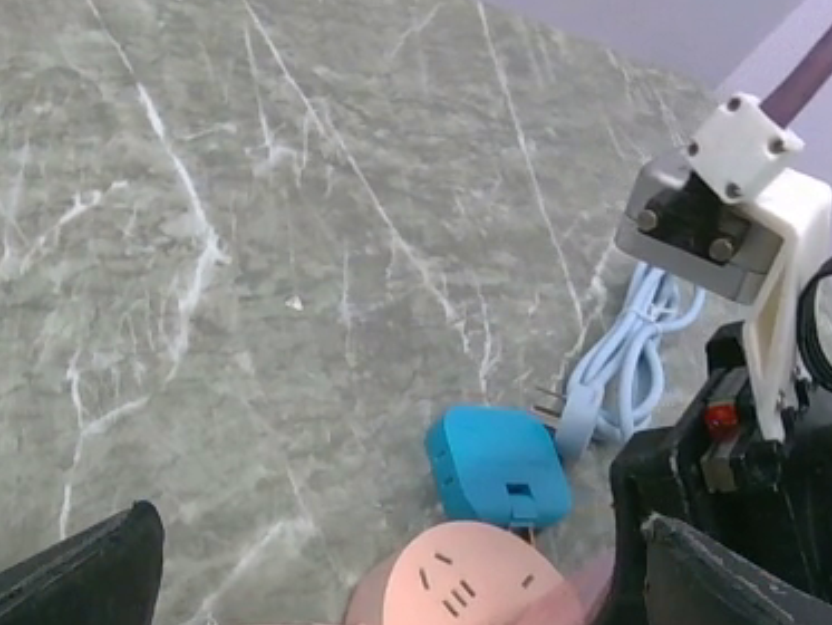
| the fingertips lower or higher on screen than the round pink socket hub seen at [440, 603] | higher |
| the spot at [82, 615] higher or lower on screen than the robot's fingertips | lower |
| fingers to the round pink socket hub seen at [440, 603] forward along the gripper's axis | 2.8 in |
